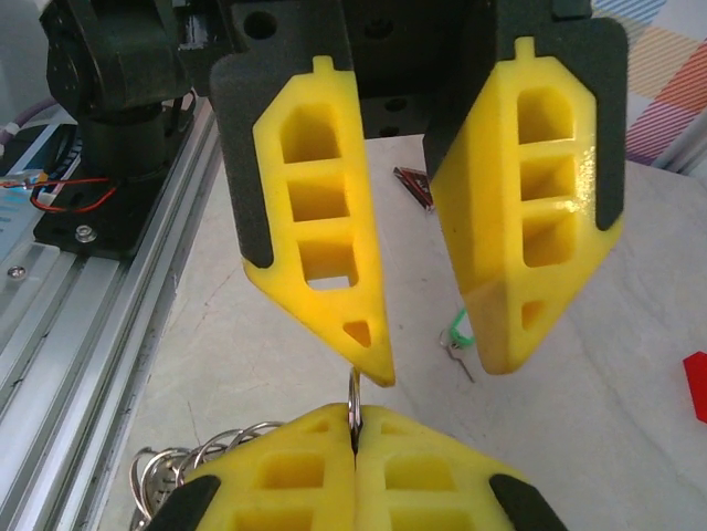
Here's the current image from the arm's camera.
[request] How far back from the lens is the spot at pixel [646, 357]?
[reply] approx. 402 millimetres
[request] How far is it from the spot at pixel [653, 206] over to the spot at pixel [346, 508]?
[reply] approx. 694 millimetres
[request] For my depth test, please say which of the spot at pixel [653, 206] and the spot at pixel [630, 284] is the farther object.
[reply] the spot at pixel [653, 206]
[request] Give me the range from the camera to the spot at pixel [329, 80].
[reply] approx. 79 millimetres
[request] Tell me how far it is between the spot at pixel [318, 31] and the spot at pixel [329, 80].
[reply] approx. 10 millimetres
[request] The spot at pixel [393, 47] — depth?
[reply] approx. 101 millimetres
